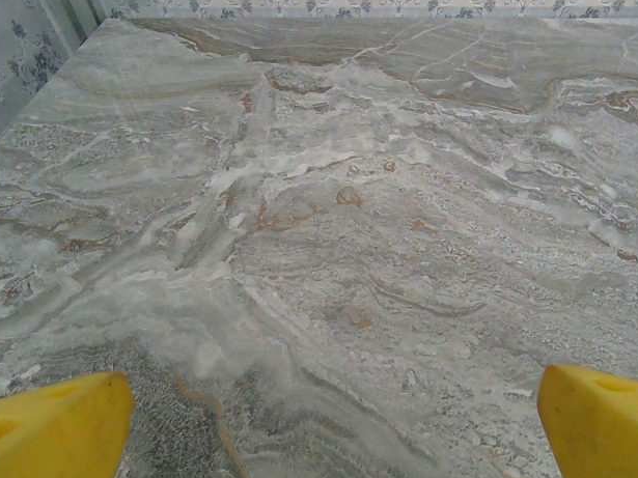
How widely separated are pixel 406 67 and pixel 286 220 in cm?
17.0

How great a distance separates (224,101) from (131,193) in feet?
0.320

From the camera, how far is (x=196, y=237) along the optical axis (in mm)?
209

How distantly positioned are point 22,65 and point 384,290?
37.8 cm

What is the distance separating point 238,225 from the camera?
213 mm

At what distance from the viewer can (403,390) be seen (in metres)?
0.156

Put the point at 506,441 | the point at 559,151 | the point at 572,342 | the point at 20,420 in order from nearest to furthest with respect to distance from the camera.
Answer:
the point at 20,420, the point at 506,441, the point at 572,342, the point at 559,151

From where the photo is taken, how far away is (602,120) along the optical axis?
0.833ft

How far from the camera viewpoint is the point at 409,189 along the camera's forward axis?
224 millimetres

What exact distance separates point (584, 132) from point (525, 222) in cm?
9.3

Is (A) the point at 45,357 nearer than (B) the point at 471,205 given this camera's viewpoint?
Yes

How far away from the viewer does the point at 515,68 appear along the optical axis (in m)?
0.296

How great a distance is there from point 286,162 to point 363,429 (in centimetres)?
15.3

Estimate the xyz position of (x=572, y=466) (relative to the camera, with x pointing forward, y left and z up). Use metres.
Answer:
(0.081, -0.051, -0.046)

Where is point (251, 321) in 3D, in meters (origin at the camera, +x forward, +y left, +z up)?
(0.178, 0.029, -0.036)

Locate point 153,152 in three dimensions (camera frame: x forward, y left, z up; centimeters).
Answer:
(25.4, 10.3, 5.4)

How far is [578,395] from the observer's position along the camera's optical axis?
0.255ft

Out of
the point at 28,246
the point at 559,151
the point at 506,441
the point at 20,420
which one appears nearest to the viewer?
the point at 20,420

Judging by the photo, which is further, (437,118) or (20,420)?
(437,118)

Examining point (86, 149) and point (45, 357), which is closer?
point (45, 357)

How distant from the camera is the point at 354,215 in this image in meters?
0.214

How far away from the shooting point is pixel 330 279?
190 mm

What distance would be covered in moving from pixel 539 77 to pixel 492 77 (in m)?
0.034
